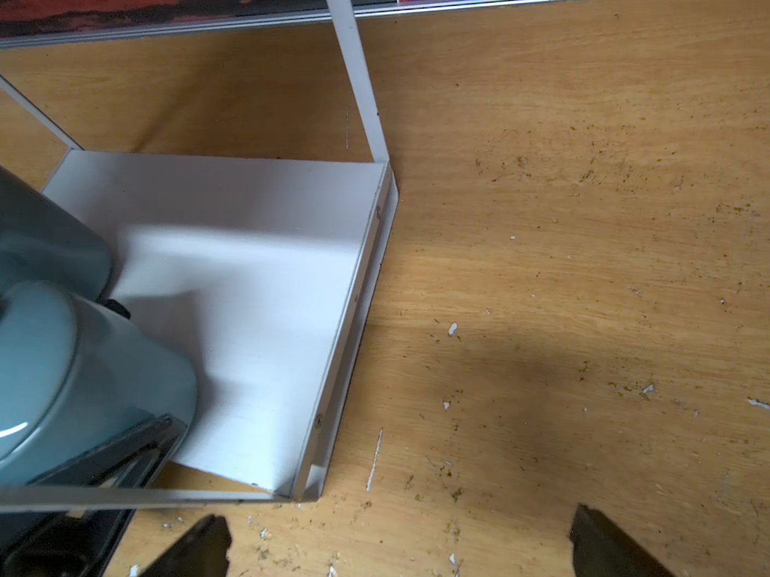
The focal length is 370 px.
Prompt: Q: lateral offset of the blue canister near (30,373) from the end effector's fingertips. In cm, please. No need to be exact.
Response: 13 centimeters to the left

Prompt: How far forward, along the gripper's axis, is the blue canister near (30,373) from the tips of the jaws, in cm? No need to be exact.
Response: 5 centimeters

